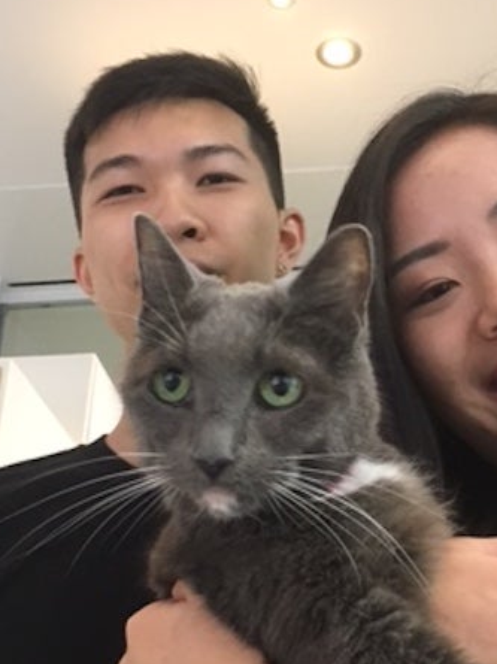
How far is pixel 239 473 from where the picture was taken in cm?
87

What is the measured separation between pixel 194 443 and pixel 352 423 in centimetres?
17

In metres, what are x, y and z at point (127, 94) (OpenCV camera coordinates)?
(-0.18, -0.35, 1.51)

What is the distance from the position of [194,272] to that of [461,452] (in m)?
0.40

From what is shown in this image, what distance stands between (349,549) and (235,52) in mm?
2633

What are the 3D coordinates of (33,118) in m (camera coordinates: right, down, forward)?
(-0.73, -0.73, 3.53)

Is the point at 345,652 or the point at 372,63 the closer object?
the point at 345,652

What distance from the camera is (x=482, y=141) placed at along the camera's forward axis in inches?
45.3

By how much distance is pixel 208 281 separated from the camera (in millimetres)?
1074

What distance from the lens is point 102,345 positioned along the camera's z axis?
4.47 meters

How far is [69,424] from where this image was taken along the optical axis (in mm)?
3217

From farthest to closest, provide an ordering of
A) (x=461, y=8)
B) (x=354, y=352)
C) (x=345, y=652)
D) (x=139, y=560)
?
1. (x=461, y=8)
2. (x=139, y=560)
3. (x=354, y=352)
4. (x=345, y=652)

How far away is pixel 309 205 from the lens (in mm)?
3930

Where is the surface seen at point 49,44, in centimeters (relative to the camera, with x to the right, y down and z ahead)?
(-62, -90, 325)

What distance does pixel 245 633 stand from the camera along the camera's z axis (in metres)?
0.87

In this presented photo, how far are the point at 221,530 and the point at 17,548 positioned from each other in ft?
1.44

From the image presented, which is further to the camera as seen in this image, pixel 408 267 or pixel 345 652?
pixel 408 267

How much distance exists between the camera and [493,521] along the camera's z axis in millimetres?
1112

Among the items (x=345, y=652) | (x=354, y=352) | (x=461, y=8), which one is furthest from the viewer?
(x=461, y=8)

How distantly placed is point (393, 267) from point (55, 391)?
2.31 meters

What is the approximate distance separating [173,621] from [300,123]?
9.22 ft

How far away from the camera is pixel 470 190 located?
1.10 meters
